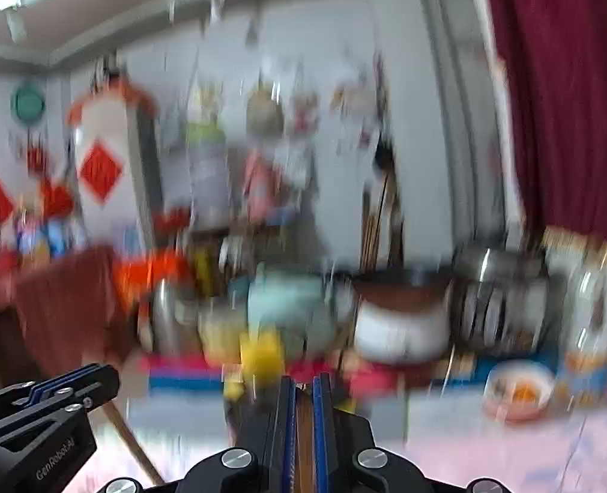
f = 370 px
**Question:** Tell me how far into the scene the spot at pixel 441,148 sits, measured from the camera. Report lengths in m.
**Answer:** 1.98 meters

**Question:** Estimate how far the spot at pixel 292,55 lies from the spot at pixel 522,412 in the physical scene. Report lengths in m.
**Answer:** 2.34 meters

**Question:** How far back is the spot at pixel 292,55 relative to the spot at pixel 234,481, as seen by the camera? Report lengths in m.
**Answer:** 2.13 meters

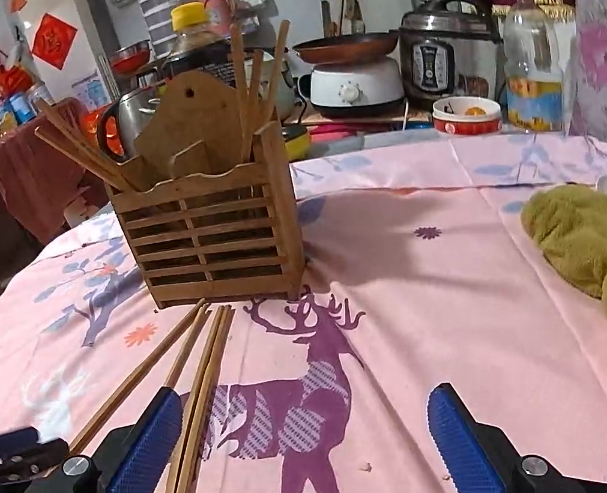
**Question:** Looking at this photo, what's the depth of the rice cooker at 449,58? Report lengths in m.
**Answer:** 0.69 meters

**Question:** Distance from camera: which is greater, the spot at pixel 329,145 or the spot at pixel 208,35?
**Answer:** the spot at pixel 329,145

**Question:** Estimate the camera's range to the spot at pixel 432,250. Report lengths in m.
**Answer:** 0.31 meters

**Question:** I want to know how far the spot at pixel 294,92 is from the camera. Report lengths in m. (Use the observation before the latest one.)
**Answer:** 2.24 meters

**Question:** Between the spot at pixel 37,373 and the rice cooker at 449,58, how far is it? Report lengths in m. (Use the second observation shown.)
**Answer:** 0.89 meters

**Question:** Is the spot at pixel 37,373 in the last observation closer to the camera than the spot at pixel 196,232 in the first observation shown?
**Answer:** yes

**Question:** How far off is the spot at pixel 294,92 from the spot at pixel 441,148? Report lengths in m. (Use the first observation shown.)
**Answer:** 0.97 meters

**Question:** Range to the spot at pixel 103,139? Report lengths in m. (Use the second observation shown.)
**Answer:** 0.94 meters

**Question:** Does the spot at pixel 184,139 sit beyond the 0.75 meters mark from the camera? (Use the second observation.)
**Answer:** no

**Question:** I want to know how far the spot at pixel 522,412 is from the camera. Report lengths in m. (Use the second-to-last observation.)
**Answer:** 0.44 meters

